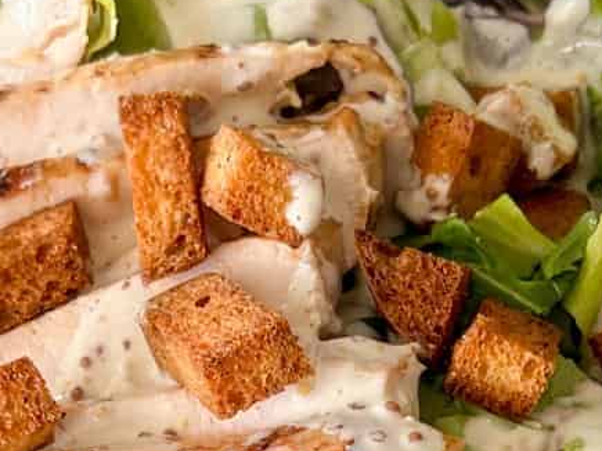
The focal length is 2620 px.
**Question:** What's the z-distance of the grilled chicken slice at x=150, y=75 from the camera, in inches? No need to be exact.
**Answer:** 17 inches

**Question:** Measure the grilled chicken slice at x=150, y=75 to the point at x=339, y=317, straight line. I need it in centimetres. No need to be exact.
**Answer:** 5 centimetres

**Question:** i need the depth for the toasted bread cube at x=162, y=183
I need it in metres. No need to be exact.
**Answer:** 0.42 metres

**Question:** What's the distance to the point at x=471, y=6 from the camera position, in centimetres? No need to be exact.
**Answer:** 46 centimetres

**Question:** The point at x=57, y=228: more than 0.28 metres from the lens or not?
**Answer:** Yes

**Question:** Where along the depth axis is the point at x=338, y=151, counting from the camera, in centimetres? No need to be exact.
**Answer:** 43 centimetres

